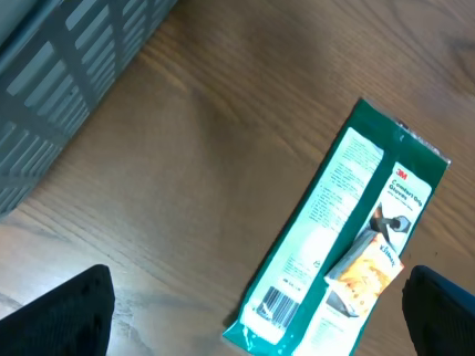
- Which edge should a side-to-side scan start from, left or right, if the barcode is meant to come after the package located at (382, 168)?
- right
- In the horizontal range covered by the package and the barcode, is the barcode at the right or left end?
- left
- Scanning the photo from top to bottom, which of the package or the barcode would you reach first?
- the package
